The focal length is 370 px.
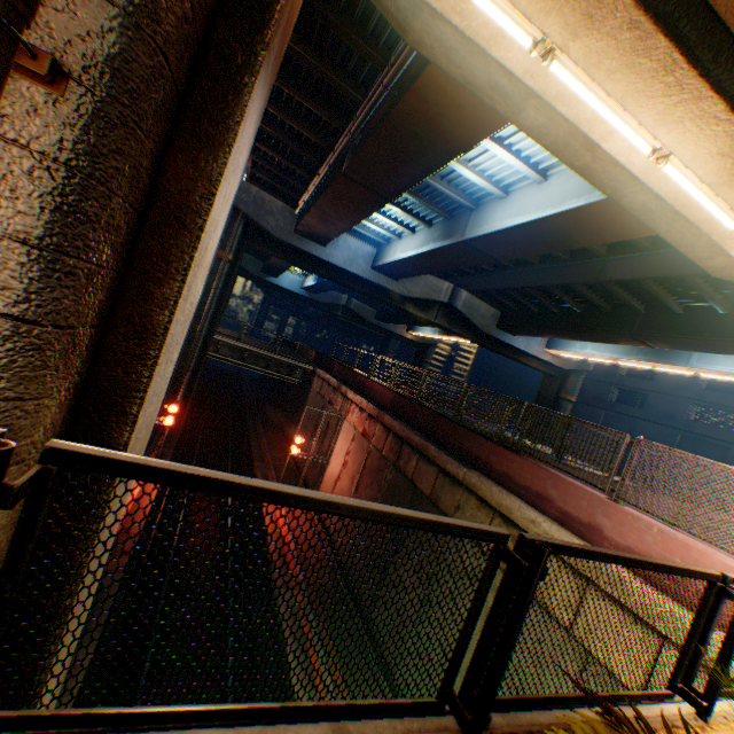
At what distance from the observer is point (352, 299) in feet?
169

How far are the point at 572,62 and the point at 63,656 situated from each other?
8364mm

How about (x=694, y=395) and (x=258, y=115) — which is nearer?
(x=258, y=115)

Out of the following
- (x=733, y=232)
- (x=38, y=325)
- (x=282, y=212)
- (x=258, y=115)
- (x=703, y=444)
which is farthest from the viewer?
(x=703, y=444)

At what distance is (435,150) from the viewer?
9750mm

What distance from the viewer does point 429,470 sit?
11172 millimetres

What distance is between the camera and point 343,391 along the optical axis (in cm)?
1964

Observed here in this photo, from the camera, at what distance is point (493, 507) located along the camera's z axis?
8586 millimetres

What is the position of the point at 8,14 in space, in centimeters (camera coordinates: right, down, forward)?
(-136, -133, 139)

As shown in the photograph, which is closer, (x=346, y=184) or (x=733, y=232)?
(x=733, y=232)

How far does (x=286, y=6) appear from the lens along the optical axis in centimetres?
279

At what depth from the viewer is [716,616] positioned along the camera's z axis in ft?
10.7

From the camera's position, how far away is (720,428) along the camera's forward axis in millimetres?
31266

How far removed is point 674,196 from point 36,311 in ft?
28.0

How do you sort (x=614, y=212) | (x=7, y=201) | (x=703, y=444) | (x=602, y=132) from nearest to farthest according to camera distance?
(x=7, y=201), (x=602, y=132), (x=614, y=212), (x=703, y=444)

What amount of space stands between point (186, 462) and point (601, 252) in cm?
2336

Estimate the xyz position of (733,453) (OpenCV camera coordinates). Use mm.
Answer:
(30000, 7089, 30047)

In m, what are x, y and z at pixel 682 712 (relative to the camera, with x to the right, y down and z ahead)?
(2.61, 2.86, 3.03)

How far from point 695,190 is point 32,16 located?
7.94 meters

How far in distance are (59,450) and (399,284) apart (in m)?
25.0

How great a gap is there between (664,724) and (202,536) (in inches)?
676

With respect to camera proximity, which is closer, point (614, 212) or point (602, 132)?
point (602, 132)

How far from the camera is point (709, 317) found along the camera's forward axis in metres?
16.1
